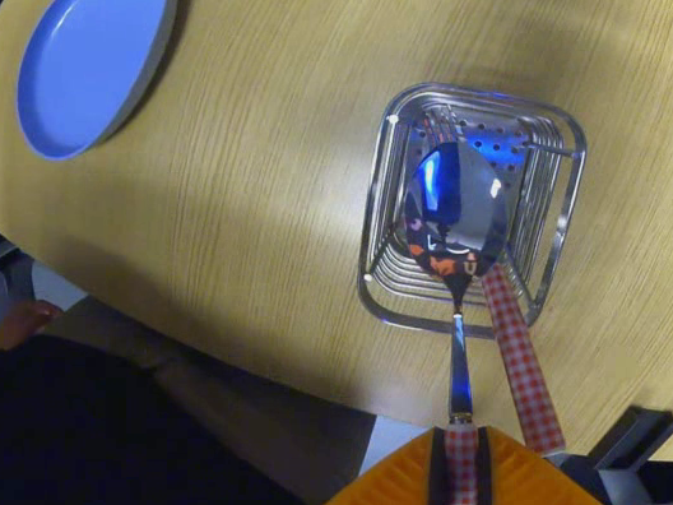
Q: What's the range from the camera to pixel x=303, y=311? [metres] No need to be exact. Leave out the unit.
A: 0.28
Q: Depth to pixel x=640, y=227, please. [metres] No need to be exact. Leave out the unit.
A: 0.20
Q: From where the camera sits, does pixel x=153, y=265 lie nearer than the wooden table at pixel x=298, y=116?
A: no
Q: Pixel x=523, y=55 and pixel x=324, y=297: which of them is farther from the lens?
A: pixel x=324, y=297
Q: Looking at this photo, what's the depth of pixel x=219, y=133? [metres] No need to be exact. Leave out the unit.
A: 0.26
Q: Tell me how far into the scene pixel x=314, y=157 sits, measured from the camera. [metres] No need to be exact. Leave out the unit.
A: 0.25
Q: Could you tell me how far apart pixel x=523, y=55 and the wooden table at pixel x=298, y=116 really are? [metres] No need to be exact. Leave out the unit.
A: 0.14
